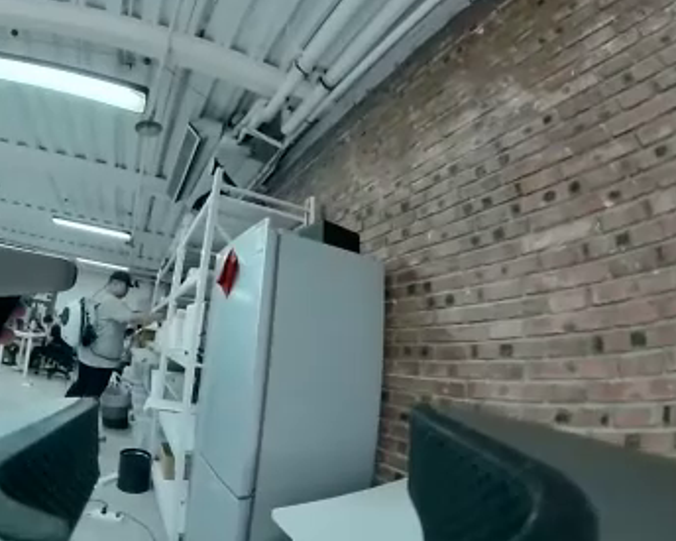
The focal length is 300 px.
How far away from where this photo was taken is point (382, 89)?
157.6 cm

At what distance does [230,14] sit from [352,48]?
80.5 cm

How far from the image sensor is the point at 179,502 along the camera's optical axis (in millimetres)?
1016

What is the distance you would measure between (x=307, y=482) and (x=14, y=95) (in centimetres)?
353.8

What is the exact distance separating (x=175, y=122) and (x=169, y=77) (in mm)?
512

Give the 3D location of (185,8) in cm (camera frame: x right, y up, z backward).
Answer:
(-77.2, 156.5, -125.4)

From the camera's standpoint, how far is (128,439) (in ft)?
7.565

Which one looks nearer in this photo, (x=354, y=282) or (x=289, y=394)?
(x=289, y=394)

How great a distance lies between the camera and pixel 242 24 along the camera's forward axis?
4.811 ft

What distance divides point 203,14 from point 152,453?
9.925 feet

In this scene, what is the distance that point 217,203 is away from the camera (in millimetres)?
1402

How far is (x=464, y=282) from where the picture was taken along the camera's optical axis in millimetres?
1059

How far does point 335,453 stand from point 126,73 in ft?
8.666

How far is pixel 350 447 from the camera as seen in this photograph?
1001mm

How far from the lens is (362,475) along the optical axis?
1.023 m

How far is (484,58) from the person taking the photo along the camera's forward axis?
108.5cm

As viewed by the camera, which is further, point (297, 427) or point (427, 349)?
point (427, 349)

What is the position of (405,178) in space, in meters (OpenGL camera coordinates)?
(0.313, 0.406, -1.353)

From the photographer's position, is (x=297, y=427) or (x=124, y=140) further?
(x=124, y=140)

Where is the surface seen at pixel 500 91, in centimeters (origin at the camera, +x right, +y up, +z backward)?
(63.7, 64.0, -102.8)

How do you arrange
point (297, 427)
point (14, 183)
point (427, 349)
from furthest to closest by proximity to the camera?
point (14, 183), point (427, 349), point (297, 427)

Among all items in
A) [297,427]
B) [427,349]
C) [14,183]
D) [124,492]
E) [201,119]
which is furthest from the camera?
[14,183]

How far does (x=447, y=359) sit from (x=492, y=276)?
1.012 ft
